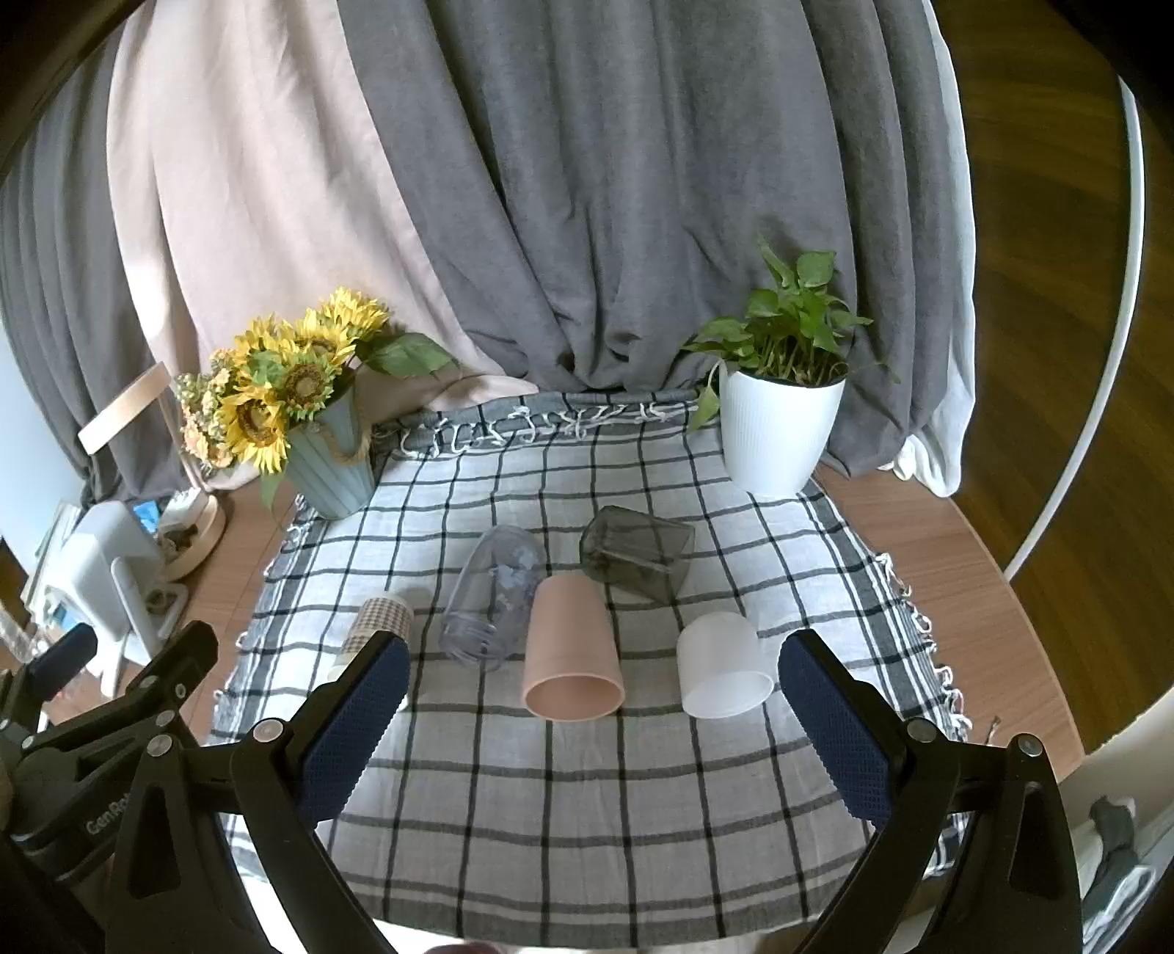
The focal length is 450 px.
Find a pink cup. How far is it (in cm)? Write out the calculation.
Location: (572, 630)
Edge pixels: (527, 647), (615, 647)
Span in pixels = 615 - 527 = 88 px
True span: about 6.5 cm
Distance = focal length * true span / span in pixels = 450 * 6.5 / 88 = 33.2 cm
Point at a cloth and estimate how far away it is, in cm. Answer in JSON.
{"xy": [642, 826], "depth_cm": 26.0}
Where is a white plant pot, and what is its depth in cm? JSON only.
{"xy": [776, 425], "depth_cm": 42.8}
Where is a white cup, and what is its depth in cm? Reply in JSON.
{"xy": [723, 674], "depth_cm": 28.4}
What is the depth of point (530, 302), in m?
0.513
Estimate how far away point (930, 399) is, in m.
0.432
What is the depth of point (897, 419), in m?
0.448
